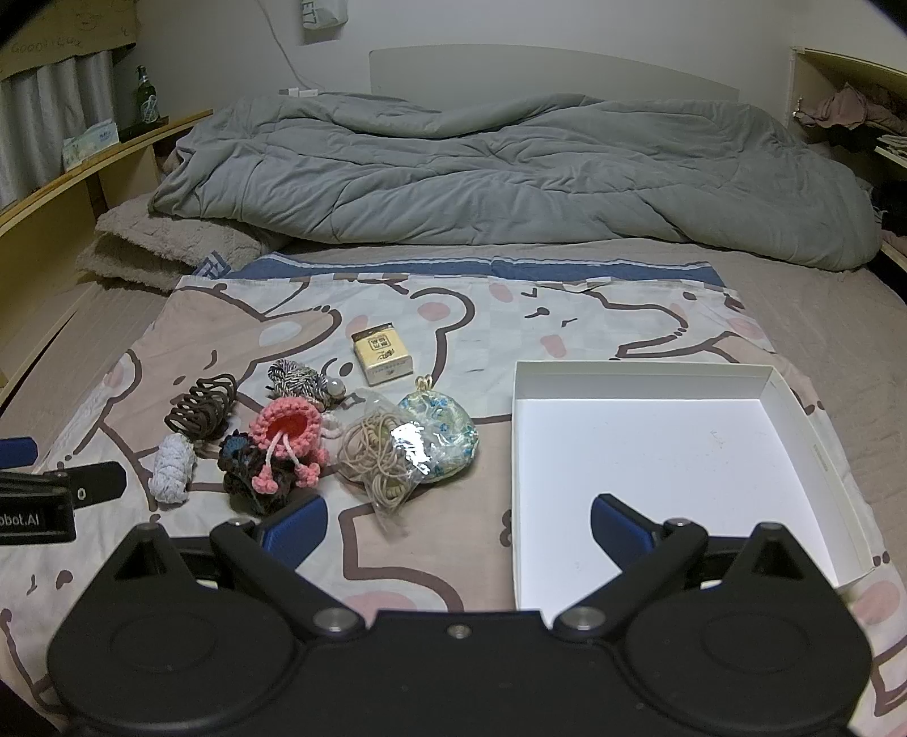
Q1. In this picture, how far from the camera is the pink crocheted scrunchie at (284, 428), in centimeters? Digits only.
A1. 32.9

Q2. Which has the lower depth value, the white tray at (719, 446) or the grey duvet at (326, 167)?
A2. white tray

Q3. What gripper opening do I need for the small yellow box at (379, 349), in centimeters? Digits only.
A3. 5.5

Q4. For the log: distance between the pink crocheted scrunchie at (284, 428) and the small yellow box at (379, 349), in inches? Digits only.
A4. 6.8

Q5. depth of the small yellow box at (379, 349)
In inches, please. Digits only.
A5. 18.6

